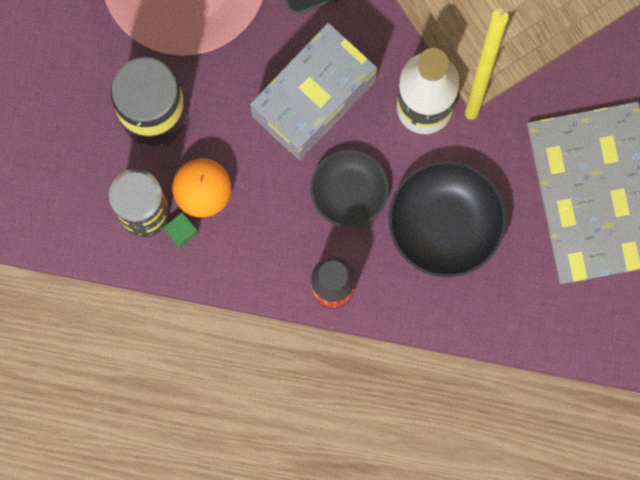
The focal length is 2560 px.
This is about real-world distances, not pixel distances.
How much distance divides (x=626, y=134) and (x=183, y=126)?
471 millimetres

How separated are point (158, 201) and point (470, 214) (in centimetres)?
34.7

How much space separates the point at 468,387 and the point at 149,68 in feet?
3.541

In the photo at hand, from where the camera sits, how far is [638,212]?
2713 millimetres

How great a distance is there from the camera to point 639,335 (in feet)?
8.880

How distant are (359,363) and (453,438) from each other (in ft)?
0.543

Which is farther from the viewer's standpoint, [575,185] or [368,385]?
[368,385]

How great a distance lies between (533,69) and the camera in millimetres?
2732

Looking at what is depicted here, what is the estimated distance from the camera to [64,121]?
8.989ft

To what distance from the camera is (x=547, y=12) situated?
7.969 ft

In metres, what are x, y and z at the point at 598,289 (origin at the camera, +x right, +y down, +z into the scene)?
(0.295, 0.052, 2.713)

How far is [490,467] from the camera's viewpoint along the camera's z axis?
352.3 centimetres

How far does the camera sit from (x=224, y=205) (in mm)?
2696

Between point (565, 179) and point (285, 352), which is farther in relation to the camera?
point (285, 352)

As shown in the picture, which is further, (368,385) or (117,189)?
(368,385)

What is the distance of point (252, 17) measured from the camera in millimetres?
2731

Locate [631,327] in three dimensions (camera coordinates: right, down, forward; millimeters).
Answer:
(329, 92, 2708)
